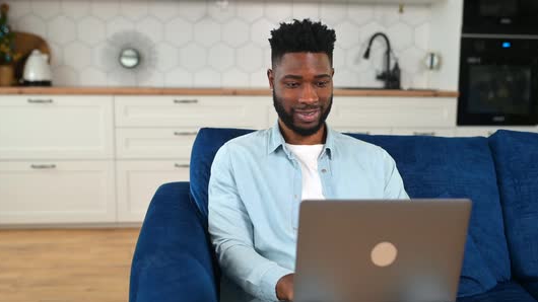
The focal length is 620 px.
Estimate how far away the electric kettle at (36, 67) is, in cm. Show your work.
Endpoints: (36, 49), (36, 85)
Real size ≈ 23.9 cm
Size in the image = 85 − 49 = 36 px
Depth = focal length × real size ÷ size in the image = 620 × 23.9 ÷ 36 = 411.6 cm
